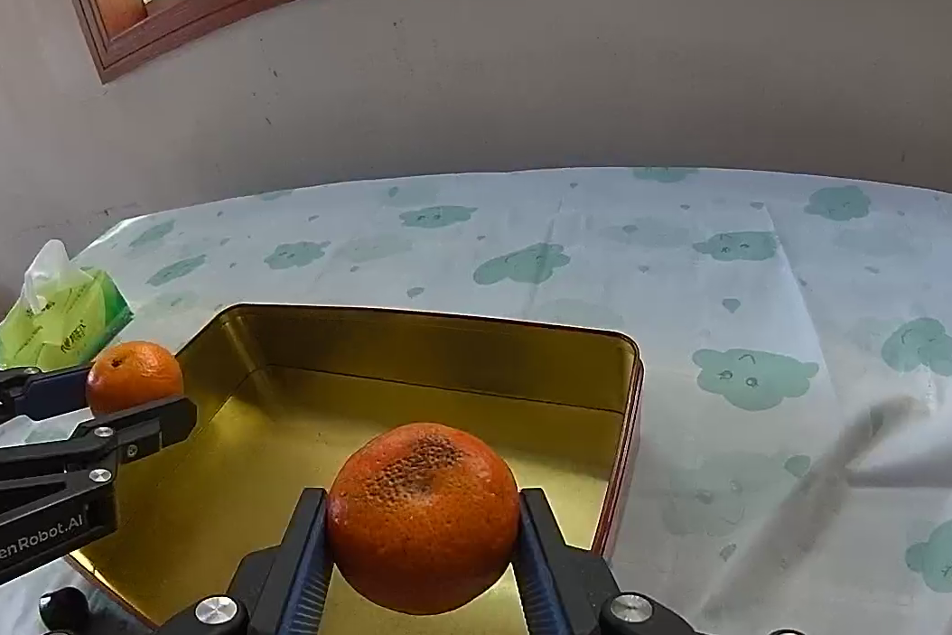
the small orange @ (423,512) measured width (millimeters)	38
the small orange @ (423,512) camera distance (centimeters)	10
